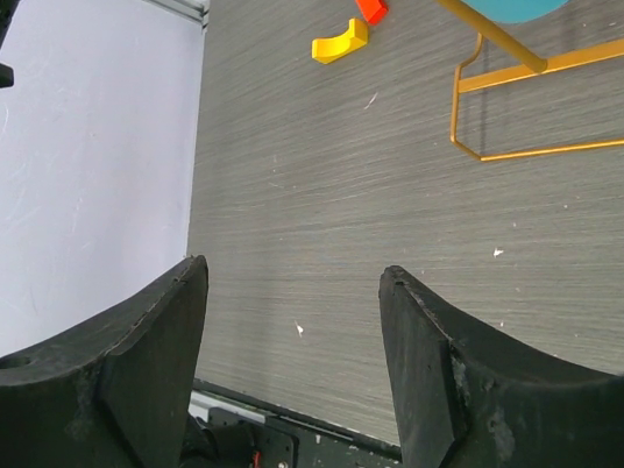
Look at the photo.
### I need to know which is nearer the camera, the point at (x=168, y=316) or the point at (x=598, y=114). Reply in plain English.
Of the point at (x=598, y=114) and the point at (x=168, y=316), the one nearer the lens is the point at (x=168, y=316).

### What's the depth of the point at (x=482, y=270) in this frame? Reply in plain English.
The point at (x=482, y=270) appears at a camera distance of 0.461 meters.

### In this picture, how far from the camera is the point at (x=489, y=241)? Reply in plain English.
The camera is separated from the point at (x=489, y=241) by 0.459 meters.

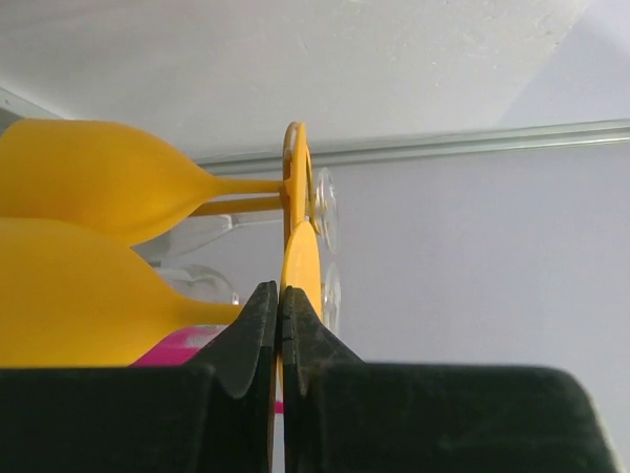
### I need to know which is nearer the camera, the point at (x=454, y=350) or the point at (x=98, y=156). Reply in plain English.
Of the point at (x=98, y=156) and the point at (x=454, y=350), the one nearer the lens is the point at (x=98, y=156).

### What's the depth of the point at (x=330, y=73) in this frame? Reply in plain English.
The point at (x=330, y=73) appears at a camera distance of 0.510 meters.

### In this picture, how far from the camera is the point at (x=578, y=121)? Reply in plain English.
The camera is separated from the point at (x=578, y=121) by 0.749 meters.

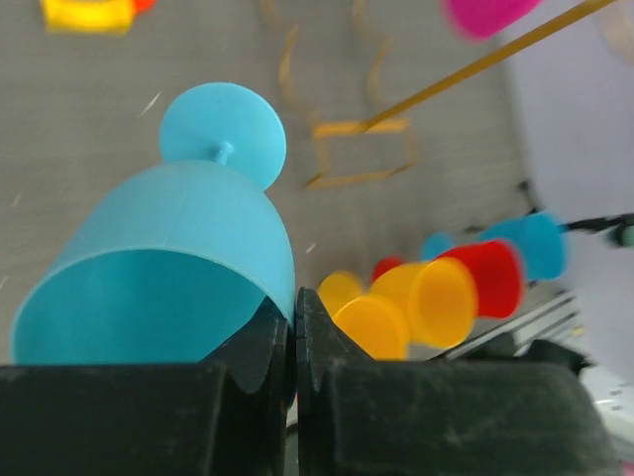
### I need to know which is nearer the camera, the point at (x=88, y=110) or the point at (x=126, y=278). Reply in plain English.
Of the point at (x=126, y=278) and the point at (x=88, y=110), the one nearer the lens is the point at (x=126, y=278).

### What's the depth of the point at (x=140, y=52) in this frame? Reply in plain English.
The point at (x=140, y=52) appears at a camera distance of 0.439 meters.

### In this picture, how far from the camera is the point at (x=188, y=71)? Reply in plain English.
The camera is separated from the point at (x=188, y=71) by 0.467 meters.

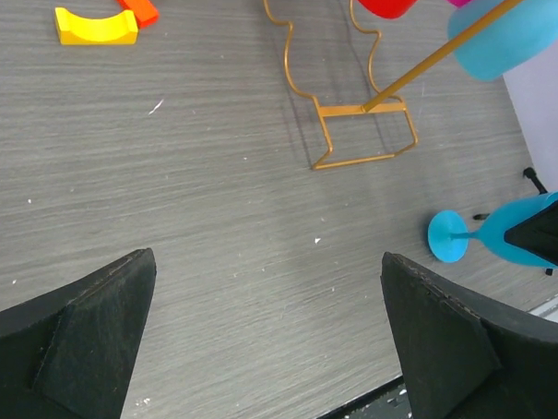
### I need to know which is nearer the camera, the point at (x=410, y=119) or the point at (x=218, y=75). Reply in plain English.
Of the point at (x=218, y=75) and the point at (x=410, y=119), the one nearer the lens is the point at (x=218, y=75).

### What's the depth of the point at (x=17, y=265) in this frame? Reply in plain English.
The point at (x=17, y=265) appears at a camera distance of 0.343 meters.

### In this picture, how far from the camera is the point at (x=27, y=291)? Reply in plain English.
The camera is separated from the point at (x=27, y=291) by 0.342 meters.

